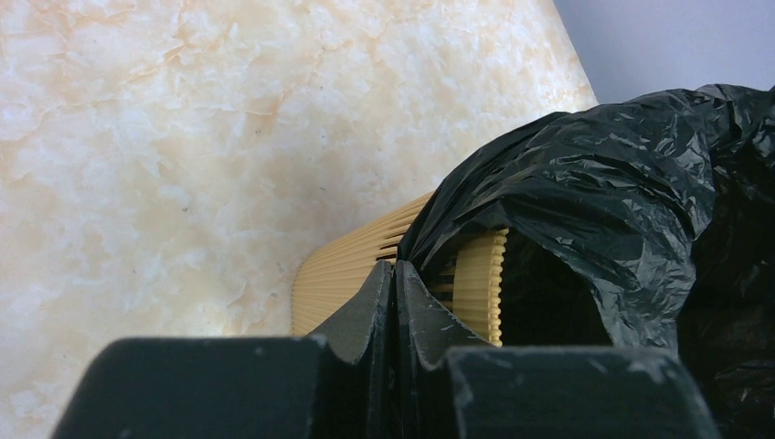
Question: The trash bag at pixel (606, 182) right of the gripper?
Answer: Yes.

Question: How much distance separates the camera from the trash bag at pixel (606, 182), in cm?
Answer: It's roughly 10.4 cm from the lens.

